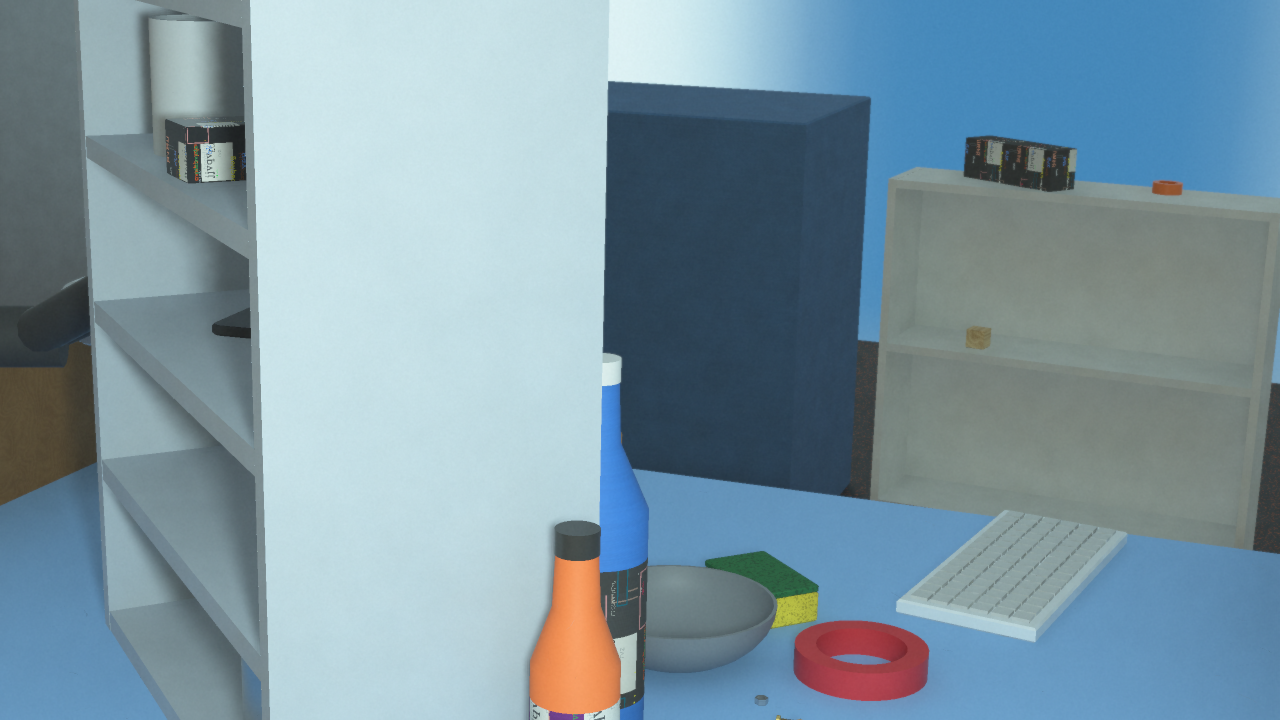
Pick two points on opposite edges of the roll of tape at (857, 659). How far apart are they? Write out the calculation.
Physical size ≈ 10.8 cm
Edges: (794, 657), (927, 663)
Apparent size = √((927 − 794)² + (663 − 657)²) = 133 px
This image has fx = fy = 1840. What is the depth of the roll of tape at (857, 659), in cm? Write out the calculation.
Depth = focal length × physical size ÷ apparent size = 1840 × 10.8 ÷ 133 = 149.4 cm
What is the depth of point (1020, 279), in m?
3.40
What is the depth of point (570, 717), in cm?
118.5
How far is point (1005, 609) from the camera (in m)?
1.64
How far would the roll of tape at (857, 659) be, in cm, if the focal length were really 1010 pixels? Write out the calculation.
Depth = focal length × physical size ÷ apparent size = 1010 × 10.8 ÷ 133 = 82.0 cm
